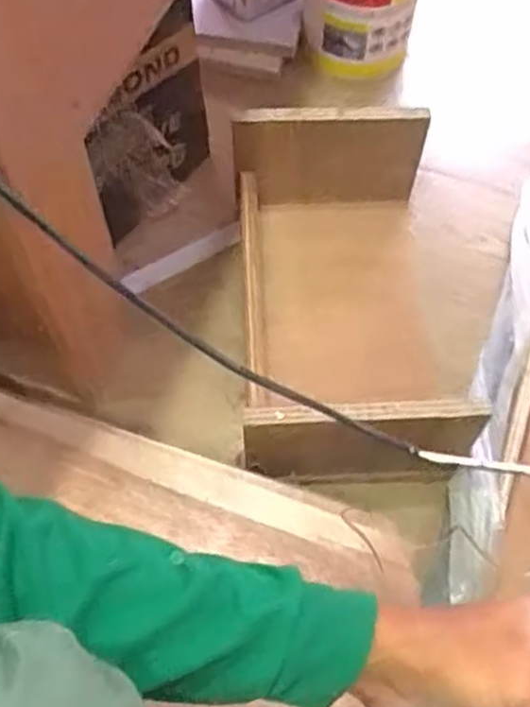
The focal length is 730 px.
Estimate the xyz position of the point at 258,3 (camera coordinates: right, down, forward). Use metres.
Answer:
(-0.011, -0.576, 1.205)

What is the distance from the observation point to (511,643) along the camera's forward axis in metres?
0.346

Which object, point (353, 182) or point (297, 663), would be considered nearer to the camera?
point (297, 663)

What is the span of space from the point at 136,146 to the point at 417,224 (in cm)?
38.2

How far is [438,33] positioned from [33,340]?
0.847 m

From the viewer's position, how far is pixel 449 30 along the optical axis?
1212 mm

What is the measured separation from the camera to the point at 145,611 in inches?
13.06

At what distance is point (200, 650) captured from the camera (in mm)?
336

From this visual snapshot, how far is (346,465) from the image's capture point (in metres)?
0.784

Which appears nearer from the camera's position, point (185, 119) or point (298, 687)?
point (298, 687)

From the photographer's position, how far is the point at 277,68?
1.198m

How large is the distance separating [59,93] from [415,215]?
58.0 cm

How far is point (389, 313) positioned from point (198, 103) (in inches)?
14.67

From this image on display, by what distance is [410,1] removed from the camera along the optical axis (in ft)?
3.530

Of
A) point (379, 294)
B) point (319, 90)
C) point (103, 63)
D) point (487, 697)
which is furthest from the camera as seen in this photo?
point (319, 90)

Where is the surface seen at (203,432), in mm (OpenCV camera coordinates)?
(-74, 95, 887)

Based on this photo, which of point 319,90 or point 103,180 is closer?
point 103,180

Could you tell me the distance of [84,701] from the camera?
0.226m

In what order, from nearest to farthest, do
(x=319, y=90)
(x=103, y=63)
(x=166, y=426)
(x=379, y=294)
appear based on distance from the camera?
1. (x=103, y=63)
2. (x=166, y=426)
3. (x=379, y=294)
4. (x=319, y=90)

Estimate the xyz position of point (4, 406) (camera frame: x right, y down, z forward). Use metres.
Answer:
(-0.244, 0.050, 0.691)

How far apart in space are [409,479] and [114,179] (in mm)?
530

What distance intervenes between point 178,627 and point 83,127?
39.8 cm

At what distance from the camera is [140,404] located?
894 mm
